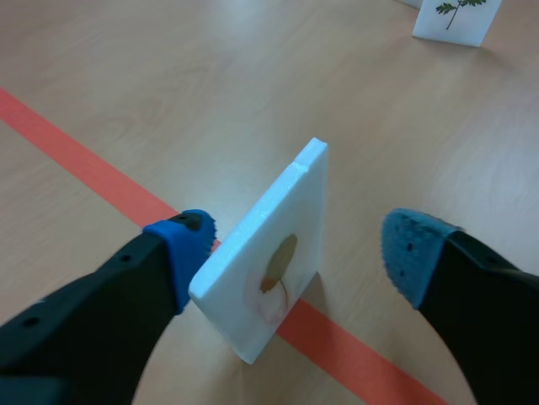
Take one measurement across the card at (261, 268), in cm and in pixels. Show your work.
Actual size: about 5.4 cm
Edge pixels: (217, 328), (325, 183)
Size in pixels = sqrt((325 - 217)^2 + (328 - 183)^2) = 181 px
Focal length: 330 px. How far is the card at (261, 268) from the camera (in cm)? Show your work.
Distance = focal length * actual size / size in pixels = 330 * 5.4 / 181 = 9.8 cm
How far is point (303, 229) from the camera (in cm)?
11.1
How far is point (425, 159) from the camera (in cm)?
19.4
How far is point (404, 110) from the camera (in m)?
0.218
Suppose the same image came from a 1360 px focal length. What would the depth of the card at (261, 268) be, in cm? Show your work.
Distance = focal length * actual size / size in pixels = 1360 * 5.4 / 181 = 40.6 cm
